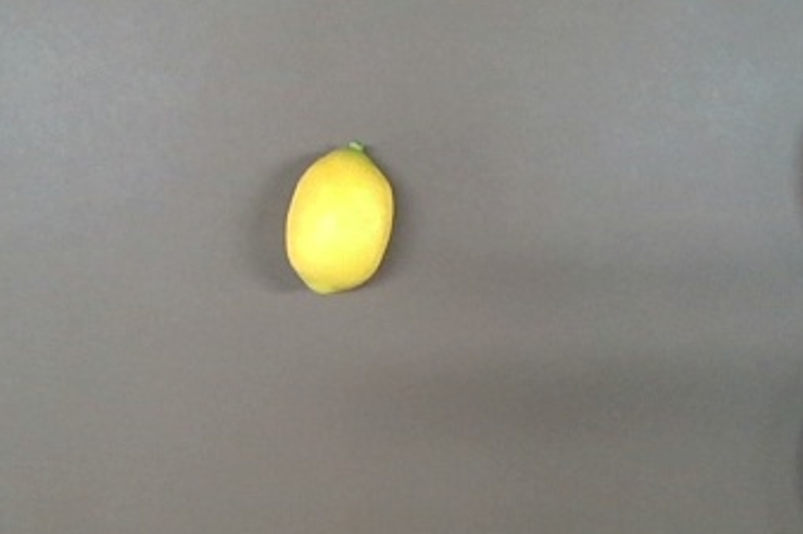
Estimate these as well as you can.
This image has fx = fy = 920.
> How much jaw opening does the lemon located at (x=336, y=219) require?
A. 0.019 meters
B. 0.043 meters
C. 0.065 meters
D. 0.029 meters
C.
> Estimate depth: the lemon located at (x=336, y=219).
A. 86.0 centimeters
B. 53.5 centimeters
B.
